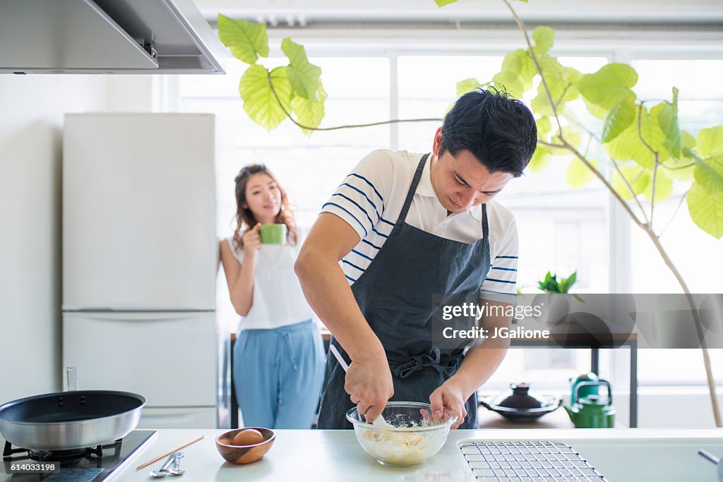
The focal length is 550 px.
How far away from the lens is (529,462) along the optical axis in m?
0.93

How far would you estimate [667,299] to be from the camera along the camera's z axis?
10.1 ft

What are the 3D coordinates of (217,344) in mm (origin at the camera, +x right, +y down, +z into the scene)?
(-651, 465, 2479)

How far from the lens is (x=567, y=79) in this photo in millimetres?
2412

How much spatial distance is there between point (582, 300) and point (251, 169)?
71.2 inches

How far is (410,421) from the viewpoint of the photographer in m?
1.10

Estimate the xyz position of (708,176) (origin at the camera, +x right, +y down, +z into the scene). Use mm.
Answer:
(1222, -226, 1936)

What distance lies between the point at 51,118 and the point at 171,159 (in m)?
0.55

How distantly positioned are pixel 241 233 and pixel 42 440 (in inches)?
71.1

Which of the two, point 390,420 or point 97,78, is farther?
point 97,78

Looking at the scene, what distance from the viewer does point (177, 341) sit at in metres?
2.44

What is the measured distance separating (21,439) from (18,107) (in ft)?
5.59

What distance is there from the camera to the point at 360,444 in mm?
986

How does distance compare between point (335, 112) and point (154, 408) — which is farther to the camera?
point (335, 112)

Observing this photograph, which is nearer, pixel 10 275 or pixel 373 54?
pixel 10 275

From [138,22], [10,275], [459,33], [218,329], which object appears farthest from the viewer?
[459,33]

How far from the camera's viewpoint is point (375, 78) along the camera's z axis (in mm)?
3332

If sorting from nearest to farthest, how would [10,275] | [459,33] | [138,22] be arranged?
[138,22], [10,275], [459,33]

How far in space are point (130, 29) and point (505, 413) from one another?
6.33 feet

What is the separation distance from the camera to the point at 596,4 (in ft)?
9.64

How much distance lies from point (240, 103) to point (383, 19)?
3.20 feet

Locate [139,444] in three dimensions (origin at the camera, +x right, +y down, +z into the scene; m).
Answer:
(-0.42, 0.38, 1.04)

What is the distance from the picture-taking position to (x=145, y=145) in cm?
242
